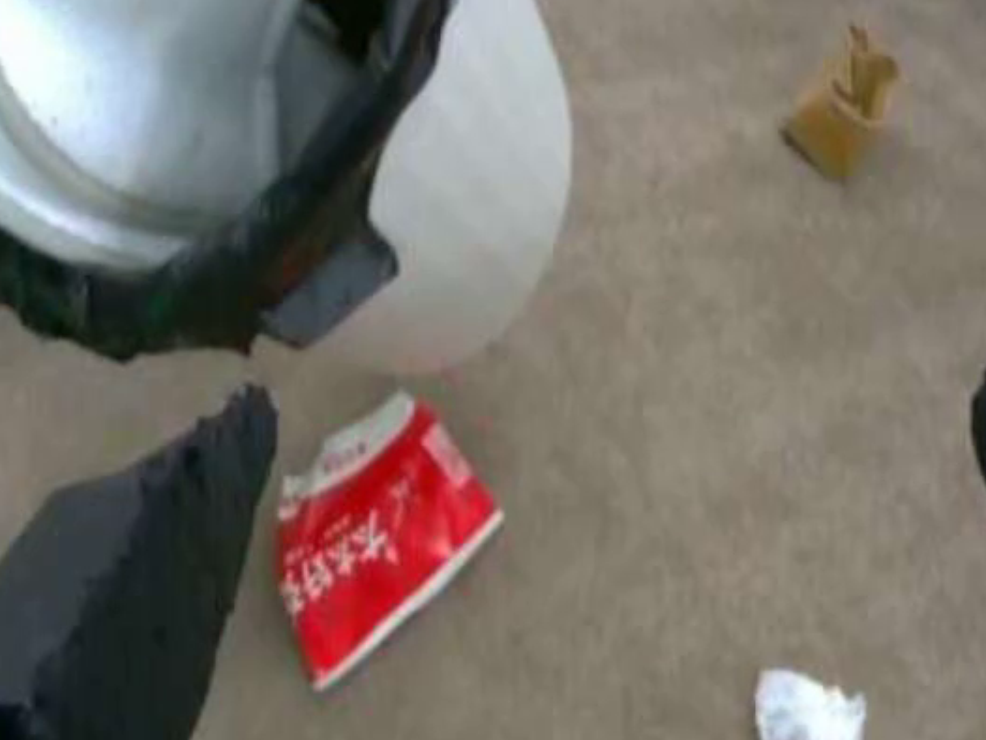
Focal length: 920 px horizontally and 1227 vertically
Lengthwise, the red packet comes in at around 15.0 centimeters.
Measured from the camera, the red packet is 61.1 centimeters away.
